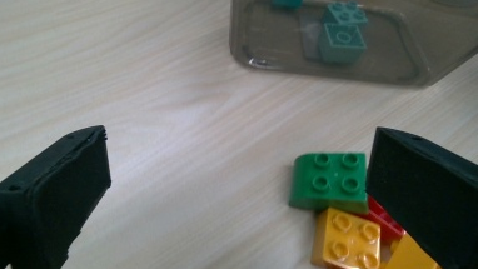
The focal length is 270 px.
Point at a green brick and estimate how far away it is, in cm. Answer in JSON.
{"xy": [328, 180], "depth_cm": 16.0}
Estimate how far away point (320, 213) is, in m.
0.177
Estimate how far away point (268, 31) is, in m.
0.214
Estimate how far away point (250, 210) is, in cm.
18.3
